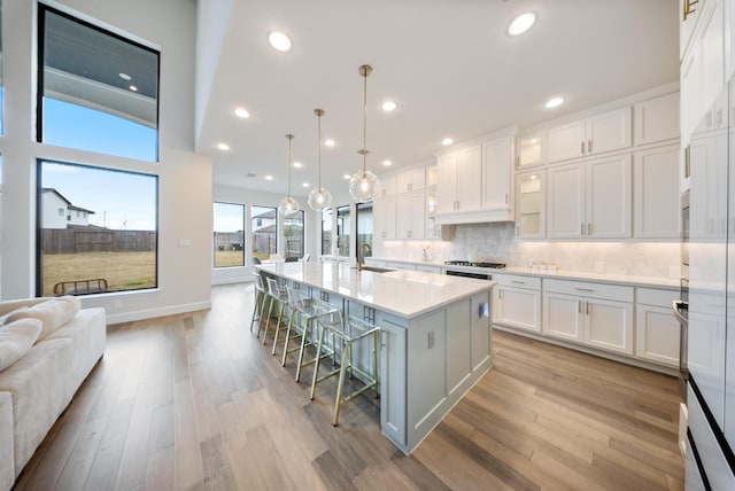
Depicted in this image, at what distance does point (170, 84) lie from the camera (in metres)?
3.93

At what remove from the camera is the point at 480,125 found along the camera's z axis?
3225 millimetres

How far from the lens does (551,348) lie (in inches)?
112

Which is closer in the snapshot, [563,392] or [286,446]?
[286,446]

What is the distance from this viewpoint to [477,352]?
2.18 meters

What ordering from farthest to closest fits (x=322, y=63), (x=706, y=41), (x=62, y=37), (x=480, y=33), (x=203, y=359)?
(x=62, y=37), (x=203, y=359), (x=322, y=63), (x=480, y=33), (x=706, y=41)

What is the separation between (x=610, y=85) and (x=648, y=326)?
8.00ft

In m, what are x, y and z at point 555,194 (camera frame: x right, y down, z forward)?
(2.46, -0.67, 3.08)

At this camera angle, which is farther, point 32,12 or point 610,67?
point 32,12

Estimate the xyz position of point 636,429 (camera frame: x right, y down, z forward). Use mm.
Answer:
(1875, 1284, 1636)

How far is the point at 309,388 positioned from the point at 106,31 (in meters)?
5.71

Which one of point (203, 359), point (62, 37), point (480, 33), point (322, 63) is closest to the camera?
point (480, 33)

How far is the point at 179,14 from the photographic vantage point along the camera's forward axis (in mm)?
3904

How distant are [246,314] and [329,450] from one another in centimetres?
327

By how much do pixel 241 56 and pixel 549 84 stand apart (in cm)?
293

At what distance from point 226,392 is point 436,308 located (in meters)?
1.94

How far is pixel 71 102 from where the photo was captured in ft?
11.2

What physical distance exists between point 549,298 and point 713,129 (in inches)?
103

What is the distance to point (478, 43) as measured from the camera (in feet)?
6.08

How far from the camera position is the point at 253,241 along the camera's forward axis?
7234 millimetres

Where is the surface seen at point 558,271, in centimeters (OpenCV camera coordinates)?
(254, 34, 312)

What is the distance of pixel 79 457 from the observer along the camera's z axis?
4.65 feet
